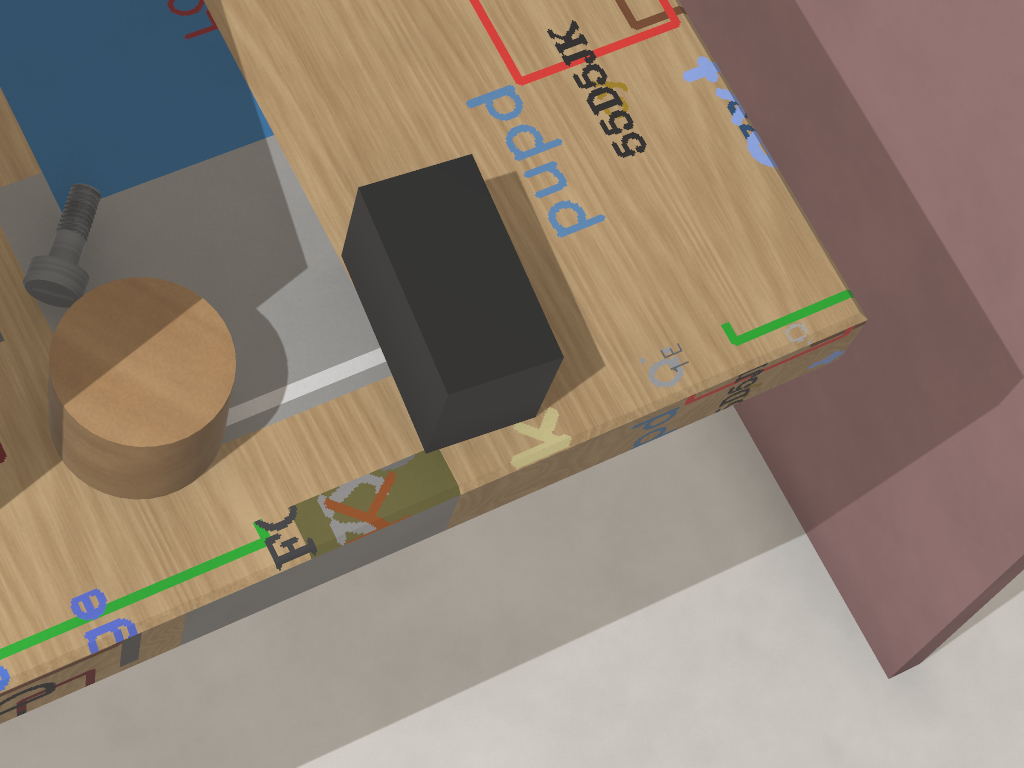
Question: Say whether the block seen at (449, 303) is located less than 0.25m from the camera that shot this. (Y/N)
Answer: N

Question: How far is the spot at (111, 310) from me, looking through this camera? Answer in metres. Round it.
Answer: 0.58m

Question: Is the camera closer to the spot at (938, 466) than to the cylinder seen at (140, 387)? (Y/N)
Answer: N

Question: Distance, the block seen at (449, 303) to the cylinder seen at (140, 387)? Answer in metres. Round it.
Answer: 0.08m

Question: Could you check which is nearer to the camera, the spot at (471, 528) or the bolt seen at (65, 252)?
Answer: the bolt seen at (65, 252)

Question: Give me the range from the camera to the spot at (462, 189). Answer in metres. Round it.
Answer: 0.60m

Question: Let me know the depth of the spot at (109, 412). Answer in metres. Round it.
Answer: 0.57m

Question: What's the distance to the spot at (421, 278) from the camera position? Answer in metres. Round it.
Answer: 0.59m

